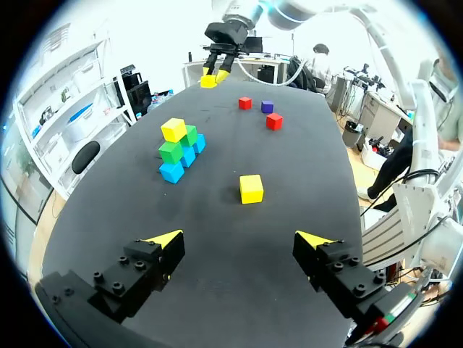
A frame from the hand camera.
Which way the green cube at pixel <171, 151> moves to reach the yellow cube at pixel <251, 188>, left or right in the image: right.
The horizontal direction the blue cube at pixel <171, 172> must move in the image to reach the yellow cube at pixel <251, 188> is right.
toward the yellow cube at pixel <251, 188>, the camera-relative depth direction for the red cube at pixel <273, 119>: closer
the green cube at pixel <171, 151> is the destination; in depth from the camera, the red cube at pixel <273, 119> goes closer
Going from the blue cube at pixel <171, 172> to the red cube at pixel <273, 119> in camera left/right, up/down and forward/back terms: 20 cm right, 13 cm up and 10 cm forward.
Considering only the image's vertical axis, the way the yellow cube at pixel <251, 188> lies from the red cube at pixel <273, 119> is down.
